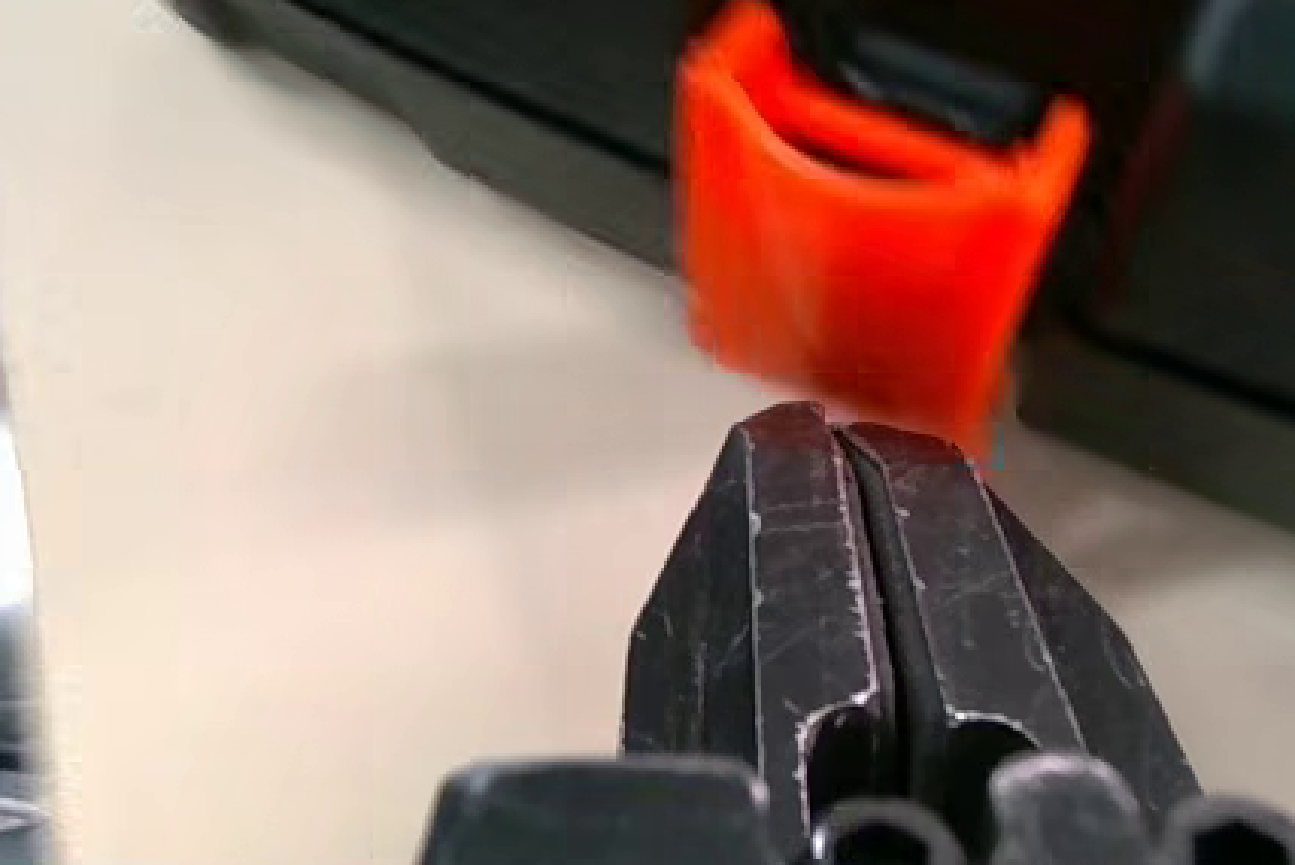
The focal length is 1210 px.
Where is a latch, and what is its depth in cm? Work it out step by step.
Location: (868, 241)
Endpoints: (676, 160), (1038, 282)
Size in the image = √((1038 − 676)² + (282 − 160)²) = 382 px
Actual size ≈ 3.1 cm
Distance = focal length × actual size / size in the image = 1210 × 3.1 / 382 = 9.8 cm
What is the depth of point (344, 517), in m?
0.13
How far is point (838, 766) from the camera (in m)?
0.06
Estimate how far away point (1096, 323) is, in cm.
10.5
